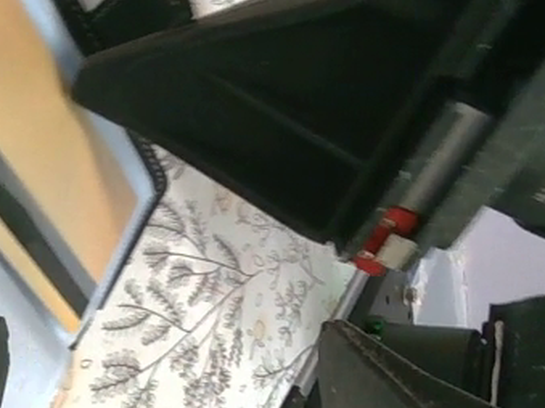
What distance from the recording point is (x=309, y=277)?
1.193 ft

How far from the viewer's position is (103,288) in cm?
19.9

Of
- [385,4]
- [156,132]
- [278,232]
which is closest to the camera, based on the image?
[385,4]

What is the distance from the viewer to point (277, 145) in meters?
0.19

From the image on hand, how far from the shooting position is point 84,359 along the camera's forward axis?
0.662ft

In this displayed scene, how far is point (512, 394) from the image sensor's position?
34.4 centimetres

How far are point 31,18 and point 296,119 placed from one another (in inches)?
2.93

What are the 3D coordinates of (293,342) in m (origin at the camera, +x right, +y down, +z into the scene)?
(0.009, 0.069, 0.344)

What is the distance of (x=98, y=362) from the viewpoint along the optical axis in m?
0.21

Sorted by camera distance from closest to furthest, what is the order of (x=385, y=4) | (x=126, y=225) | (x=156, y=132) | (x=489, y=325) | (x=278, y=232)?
(x=385, y=4)
(x=156, y=132)
(x=126, y=225)
(x=278, y=232)
(x=489, y=325)

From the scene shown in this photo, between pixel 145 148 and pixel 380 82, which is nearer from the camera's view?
pixel 380 82

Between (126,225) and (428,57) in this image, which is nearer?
(428,57)

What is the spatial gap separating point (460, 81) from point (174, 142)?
7.4 cm

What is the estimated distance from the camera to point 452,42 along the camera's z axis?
16.8 centimetres

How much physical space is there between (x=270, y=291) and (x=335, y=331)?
7.20 inches

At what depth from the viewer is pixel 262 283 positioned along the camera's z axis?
314mm

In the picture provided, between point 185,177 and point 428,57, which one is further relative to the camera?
point 185,177

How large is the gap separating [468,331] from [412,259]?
0.23 metres

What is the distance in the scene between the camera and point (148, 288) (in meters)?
0.23

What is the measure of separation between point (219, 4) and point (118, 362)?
0.15m

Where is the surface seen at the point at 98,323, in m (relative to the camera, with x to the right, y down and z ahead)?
(-0.054, 0.037, 0.209)

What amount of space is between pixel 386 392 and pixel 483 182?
0.08m

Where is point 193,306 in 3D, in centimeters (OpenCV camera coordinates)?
(-3.0, 3.9, 25.9)
